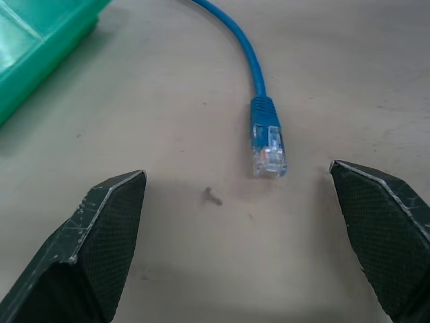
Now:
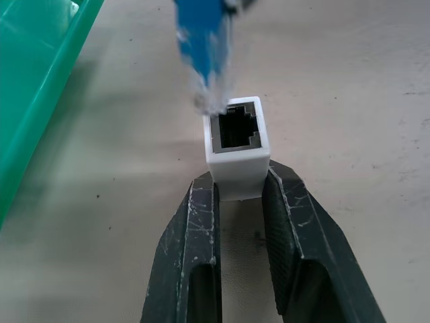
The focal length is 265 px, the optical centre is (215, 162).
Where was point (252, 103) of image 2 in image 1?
moved
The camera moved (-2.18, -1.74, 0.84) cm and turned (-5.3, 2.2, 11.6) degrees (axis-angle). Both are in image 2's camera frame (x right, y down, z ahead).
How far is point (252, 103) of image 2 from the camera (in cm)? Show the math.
Same point in image 1: it moved, so can't triangulate
Estimated depth ≈ 8.2 cm
